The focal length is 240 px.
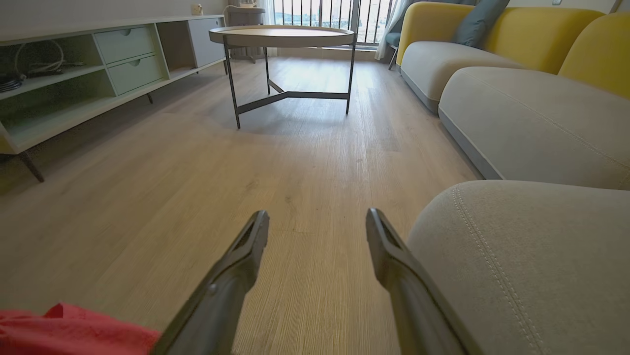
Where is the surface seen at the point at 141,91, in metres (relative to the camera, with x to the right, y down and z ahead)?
(-0.987, -0.481, 1.360)

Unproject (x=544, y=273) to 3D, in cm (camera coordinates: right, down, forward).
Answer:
(23.0, 9.7, 23.7)

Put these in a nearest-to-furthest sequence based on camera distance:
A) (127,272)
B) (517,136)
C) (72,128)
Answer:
(127,272) < (517,136) < (72,128)

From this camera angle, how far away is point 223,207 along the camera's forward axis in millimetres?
849

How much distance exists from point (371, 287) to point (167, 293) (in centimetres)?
50.4

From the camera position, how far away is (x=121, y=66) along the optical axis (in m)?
1.236

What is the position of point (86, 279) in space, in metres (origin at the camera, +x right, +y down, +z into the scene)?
(-0.601, 0.269, 0.616)

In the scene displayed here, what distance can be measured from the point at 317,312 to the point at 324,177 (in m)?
0.537

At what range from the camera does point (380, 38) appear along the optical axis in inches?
128.98

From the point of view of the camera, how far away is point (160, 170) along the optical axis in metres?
1.032

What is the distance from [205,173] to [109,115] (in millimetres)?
1088

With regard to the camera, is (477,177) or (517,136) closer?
(517,136)

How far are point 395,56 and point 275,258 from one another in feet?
9.376

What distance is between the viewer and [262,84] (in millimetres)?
2140

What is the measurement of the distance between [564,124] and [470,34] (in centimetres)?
176.7

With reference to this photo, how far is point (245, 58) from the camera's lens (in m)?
3.095

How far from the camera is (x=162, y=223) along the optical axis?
787 mm

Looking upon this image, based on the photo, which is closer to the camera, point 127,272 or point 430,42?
point 127,272

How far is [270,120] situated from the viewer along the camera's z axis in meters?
1.477

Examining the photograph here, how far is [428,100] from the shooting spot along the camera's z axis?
1.578 metres

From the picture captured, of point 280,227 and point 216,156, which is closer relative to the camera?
point 280,227

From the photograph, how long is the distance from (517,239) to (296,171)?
82.2 cm

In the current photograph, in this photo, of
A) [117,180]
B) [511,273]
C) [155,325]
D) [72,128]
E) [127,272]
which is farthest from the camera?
[72,128]
